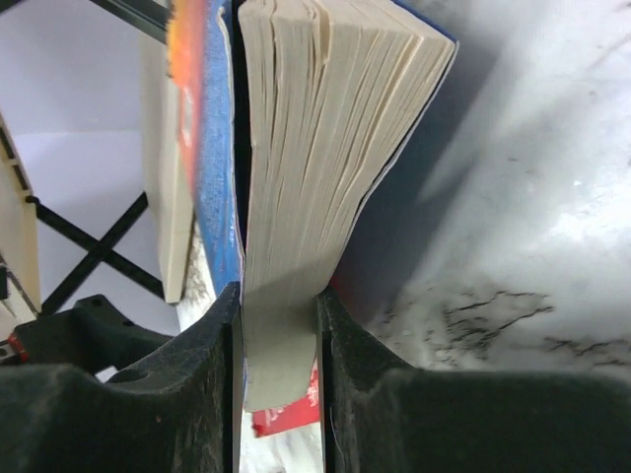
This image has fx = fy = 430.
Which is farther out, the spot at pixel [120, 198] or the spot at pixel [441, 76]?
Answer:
spot at pixel [120, 198]
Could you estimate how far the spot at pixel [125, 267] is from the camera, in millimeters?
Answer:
732
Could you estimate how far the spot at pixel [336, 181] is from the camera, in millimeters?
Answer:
106
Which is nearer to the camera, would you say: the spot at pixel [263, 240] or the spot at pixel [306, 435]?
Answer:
spot at pixel [263, 240]
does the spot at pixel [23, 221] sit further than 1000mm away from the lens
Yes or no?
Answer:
no
